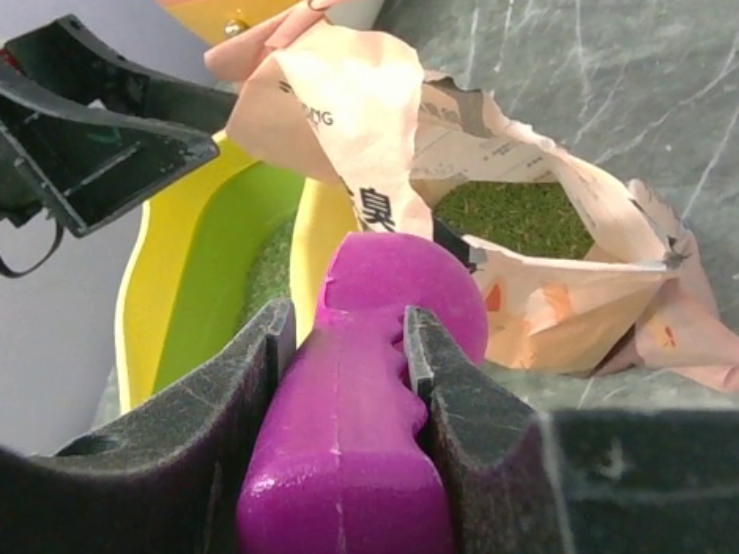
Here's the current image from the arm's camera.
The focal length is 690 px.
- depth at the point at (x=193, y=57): 98.2 cm
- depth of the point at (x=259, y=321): 13.7 cm
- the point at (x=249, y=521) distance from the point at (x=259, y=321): 6.4 cm
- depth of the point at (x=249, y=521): 7.6 cm
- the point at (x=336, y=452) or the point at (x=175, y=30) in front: the point at (x=336, y=452)
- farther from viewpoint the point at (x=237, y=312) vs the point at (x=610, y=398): the point at (x=237, y=312)
